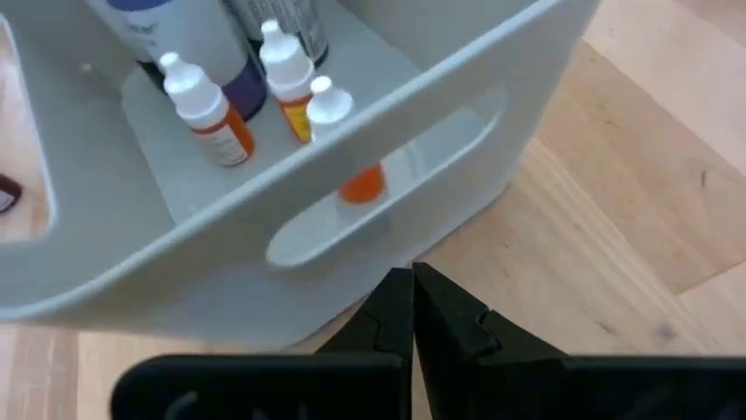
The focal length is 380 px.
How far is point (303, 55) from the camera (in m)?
0.134
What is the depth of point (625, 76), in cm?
15.6
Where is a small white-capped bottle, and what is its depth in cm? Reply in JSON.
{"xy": [288, 64], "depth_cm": 13.1}
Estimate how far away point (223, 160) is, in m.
0.158
